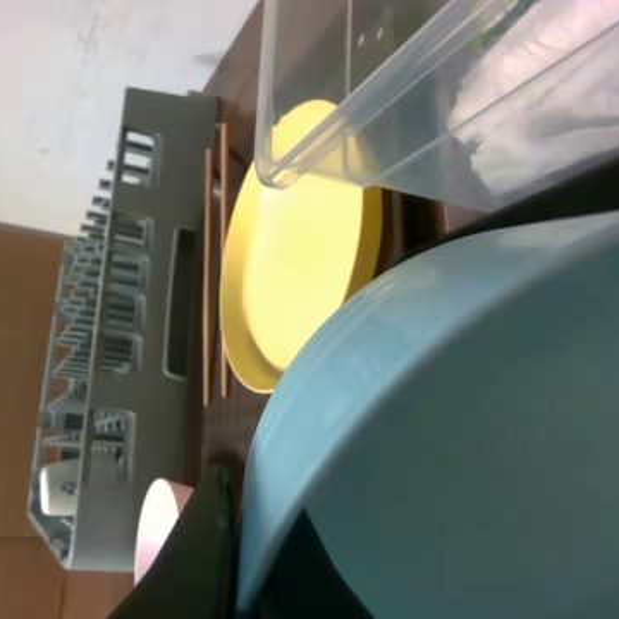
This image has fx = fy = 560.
To grasp the yellow plate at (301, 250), the jaws have to slide right.
Measured along the approach axis, the fingertips are short of the yellow plate by 11 inches.
